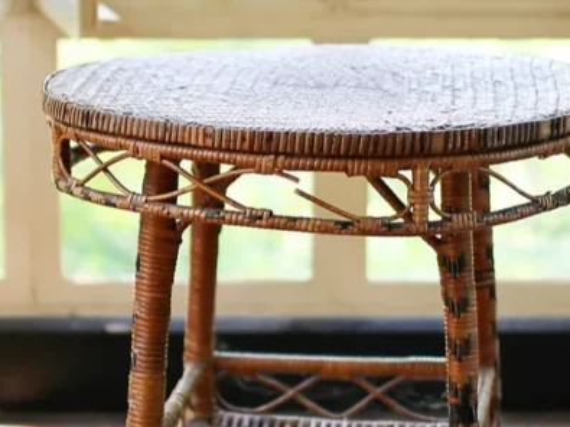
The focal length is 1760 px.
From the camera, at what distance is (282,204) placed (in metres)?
3.89

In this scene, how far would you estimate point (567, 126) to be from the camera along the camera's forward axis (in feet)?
6.88

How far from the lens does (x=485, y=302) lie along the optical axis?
100 inches

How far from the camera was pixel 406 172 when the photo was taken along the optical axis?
2121 mm

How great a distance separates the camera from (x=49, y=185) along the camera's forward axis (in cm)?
367

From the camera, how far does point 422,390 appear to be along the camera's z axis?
362 centimetres

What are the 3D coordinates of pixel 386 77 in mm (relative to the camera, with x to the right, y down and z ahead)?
(137, -185, 2381)

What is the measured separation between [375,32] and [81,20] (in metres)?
0.71

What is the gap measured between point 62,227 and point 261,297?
446 mm

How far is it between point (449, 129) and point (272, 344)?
1.70 meters

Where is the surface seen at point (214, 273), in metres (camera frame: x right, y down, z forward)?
(-0.11, 0.09, 2.73)

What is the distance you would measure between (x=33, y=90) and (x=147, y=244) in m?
1.53

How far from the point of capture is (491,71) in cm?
245

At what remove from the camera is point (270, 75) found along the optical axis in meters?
2.38

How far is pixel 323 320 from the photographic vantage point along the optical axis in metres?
3.69

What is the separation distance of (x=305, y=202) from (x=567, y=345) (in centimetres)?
62

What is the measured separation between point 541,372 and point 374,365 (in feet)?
3.31

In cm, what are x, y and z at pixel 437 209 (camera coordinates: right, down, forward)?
(18, 0, 208)
